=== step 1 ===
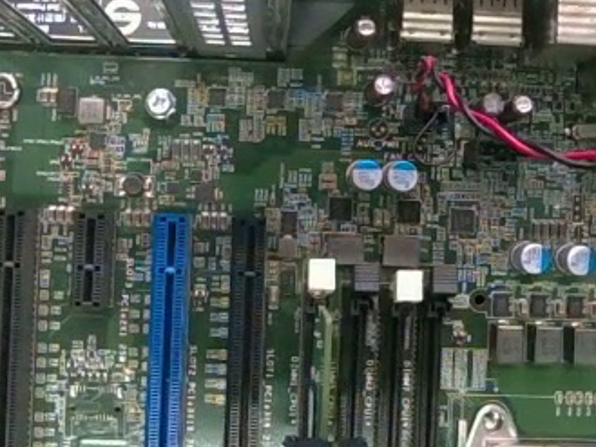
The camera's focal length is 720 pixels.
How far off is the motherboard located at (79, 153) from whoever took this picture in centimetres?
19.1 cm
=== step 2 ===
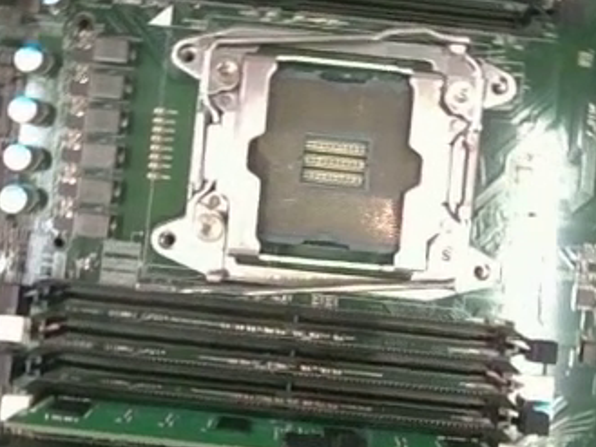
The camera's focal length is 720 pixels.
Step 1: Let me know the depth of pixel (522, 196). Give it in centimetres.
19.6 cm
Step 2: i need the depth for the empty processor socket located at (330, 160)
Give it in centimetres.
21.1 cm
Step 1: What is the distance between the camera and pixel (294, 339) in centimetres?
19.4 cm
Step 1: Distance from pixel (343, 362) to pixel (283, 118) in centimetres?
6.8 cm
